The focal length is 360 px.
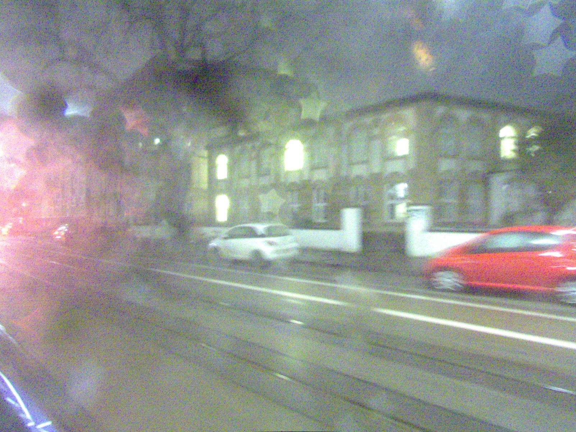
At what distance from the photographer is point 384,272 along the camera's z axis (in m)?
10.8

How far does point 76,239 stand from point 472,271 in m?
25.6

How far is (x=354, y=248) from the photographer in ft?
49.0

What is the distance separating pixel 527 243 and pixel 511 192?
16.5 m

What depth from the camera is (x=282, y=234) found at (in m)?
12.6

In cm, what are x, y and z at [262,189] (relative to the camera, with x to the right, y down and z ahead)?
(-193, -202, 2790)

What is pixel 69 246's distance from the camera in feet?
81.5

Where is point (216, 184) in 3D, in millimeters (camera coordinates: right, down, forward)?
(-6328, -2703, 32185)

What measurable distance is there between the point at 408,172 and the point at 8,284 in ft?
58.2

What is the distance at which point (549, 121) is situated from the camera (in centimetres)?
1422

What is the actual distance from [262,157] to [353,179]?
9096mm

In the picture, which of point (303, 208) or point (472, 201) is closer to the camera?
point (472, 201)

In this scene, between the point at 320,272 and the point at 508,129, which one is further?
the point at 508,129

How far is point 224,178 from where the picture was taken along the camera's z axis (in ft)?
104

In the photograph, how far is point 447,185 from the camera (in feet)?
64.7

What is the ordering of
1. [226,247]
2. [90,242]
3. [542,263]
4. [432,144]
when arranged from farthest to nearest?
[90,242] > [432,144] > [226,247] > [542,263]

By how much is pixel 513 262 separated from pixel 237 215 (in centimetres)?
2468

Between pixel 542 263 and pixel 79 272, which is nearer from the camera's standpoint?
pixel 542 263

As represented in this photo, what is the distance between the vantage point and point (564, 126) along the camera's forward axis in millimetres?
14117

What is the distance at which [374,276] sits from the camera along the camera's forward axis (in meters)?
10.3

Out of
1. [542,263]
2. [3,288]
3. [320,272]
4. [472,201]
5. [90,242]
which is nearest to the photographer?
[542,263]

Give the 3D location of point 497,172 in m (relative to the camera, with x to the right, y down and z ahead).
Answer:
(11.71, -2.33, 19.65)

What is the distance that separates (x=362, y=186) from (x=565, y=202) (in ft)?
33.7
